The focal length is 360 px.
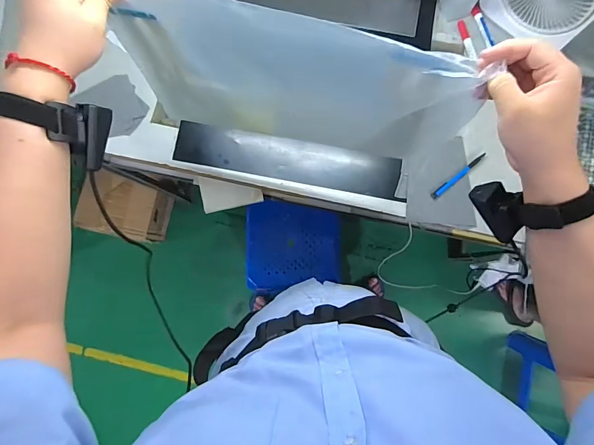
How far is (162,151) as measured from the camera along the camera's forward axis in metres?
0.752

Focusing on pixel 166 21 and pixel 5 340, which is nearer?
pixel 5 340

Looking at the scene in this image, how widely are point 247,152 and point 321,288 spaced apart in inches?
13.45

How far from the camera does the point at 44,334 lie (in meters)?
0.313

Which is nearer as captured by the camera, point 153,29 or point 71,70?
point 71,70

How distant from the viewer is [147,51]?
47.5 centimetres

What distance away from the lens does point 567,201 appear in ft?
1.064

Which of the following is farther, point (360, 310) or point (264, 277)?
point (264, 277)

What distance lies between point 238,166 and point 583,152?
706 mm

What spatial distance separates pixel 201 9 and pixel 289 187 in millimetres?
397

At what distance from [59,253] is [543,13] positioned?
34.21 inches

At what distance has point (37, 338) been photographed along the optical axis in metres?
0.308

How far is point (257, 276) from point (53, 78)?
825mm

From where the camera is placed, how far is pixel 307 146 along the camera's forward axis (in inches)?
29.33

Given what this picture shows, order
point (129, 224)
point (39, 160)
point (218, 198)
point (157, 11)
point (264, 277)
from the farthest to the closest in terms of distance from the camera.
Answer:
1. point (129, 224)
2. point (264, 277)
3. point (218, 198)
4. point (157, 11)
5. point (39, 160)

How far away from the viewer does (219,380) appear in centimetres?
36.1

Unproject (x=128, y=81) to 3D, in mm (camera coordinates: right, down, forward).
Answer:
(-352, -296, 769)

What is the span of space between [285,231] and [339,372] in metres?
0.774

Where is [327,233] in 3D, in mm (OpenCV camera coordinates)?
(91, 32, 1070)

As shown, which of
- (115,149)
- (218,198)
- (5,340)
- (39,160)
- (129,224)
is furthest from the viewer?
(129,224)

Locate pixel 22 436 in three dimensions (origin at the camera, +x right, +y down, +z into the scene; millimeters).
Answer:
(-163, 127, 223)

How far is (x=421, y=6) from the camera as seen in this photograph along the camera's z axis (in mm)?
777

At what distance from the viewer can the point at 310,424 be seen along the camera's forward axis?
0.900 feet
